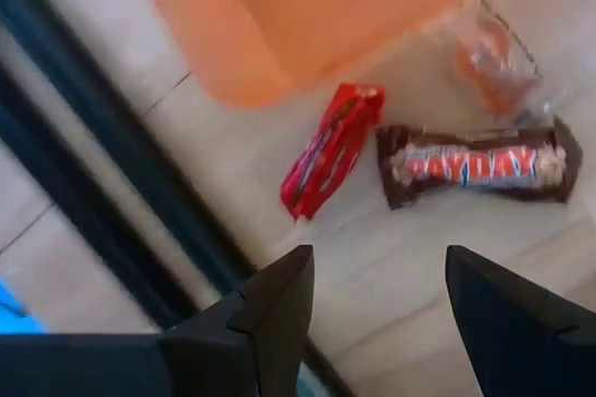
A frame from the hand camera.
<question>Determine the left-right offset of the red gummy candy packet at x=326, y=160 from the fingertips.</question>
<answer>It comes to 0.023 meters to the left.</answer>
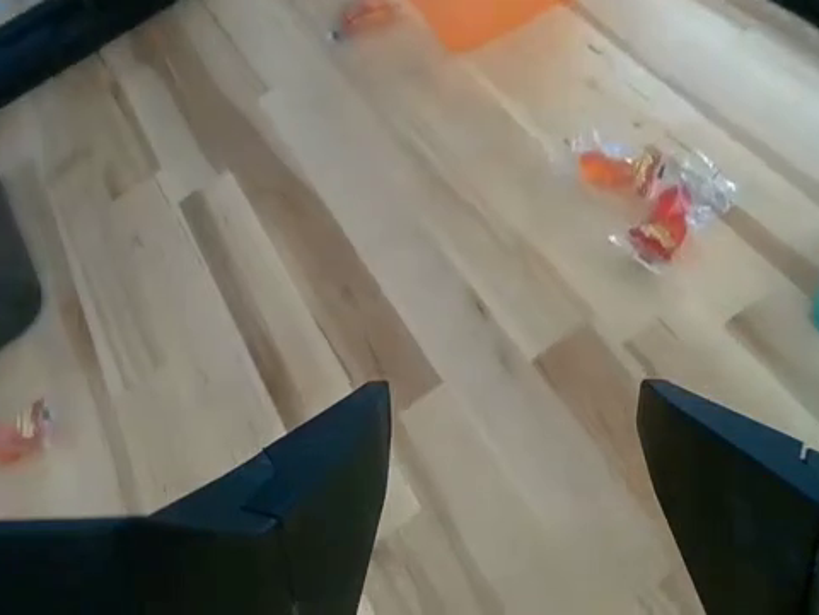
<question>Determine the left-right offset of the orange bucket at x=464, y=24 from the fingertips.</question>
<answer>It comes to 0.017 meters to the left.</answer>
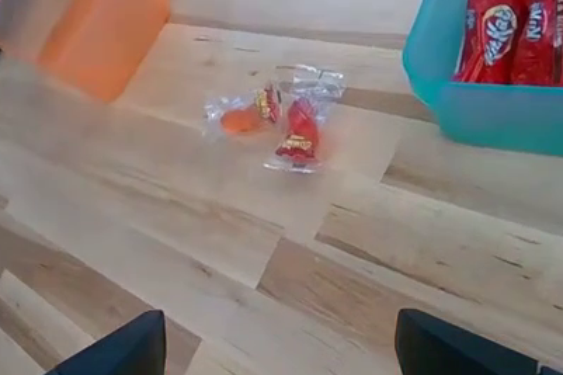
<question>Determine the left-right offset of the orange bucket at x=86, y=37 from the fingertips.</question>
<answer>It comes to 0.142 meters to the left.</answer>
